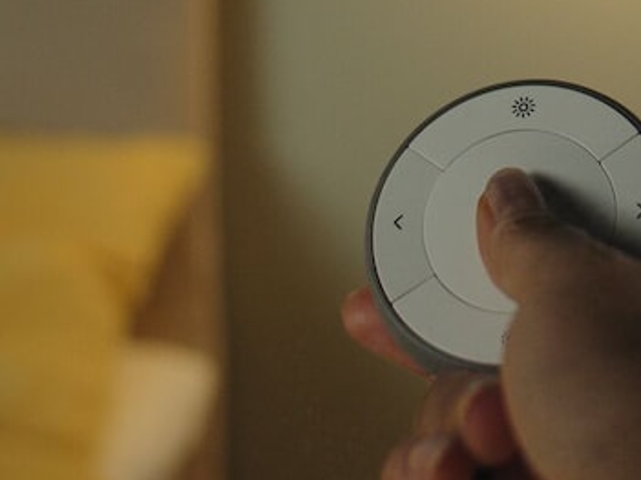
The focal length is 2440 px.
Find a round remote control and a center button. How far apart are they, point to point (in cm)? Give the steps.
Round remote control: pixel (453, 183), depth ≈ 53.3 cm
Center button: pixel (466, 190), depth ≈ 53.2 cm
Difference across the image ≈ 0.3 cm
Depth difference = 53.3 − 53.2 = 0.1 cm
Straight-line distance = √(difference across the image² + depth difference²) = √(0.3² + 0.1²) = 0.3 cm
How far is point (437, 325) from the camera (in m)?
0.52
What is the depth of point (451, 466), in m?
0.50
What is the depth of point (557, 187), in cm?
51.9
